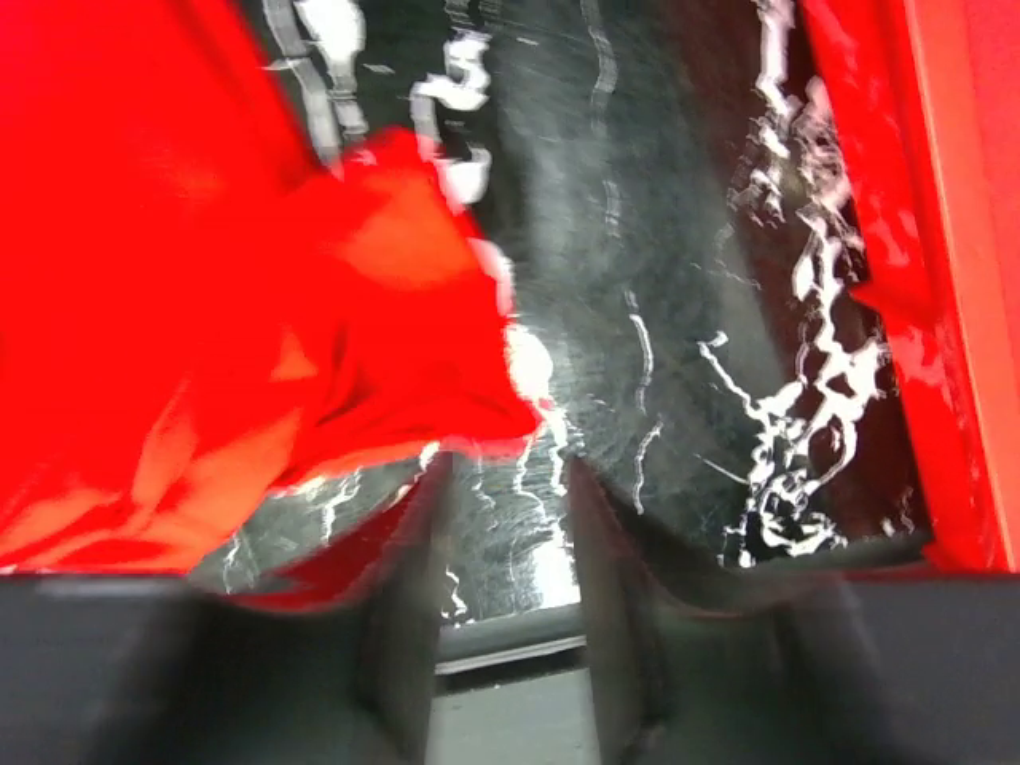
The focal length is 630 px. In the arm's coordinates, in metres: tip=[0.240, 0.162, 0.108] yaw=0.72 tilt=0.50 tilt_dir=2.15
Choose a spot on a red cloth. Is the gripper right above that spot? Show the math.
Red cloth: pixel (235, 322)
Where the gripper would land: (492, 342)
Error right in the picture ≈ -0.089 m
Error up in the picture ≈ 0.017 m
Picture right, in the arm's axes = (cos(yaw), sin(yaw)) = (cos(0.72), sin(0.72)) = (0.752, 0.659)
Picture up, in the arm's axes = (-sin(yaw), cos(yaw)) = (-0.659, 0.752)
Move = error right × picture right + error up × picture up = -0.089 × (0.752, 0.659) + 0.017 × (-0.659, 0.752) = (-0.078, -0.046) m
Goal = tip + move = (0.240, 0.162) + (-0.078, -0.046) = (0.162, 0.116) m
Distance to move = √((-0.078)² + (-0.046)²) = 0.091 m
Lined up (within 0.02 m)? 0.091 ≥ 0.02, so no
